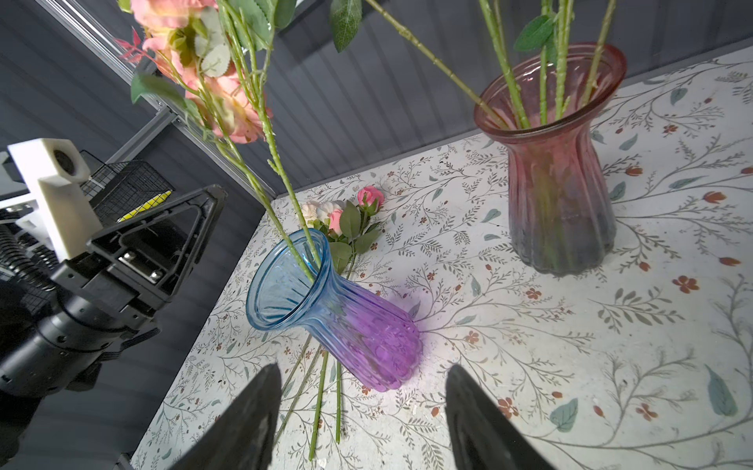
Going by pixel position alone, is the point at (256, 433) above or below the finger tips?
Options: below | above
below
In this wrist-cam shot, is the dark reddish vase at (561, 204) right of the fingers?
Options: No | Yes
Yes
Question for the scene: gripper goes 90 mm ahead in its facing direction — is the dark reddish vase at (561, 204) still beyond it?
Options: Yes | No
Yes
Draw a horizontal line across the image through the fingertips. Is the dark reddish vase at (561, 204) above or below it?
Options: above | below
above
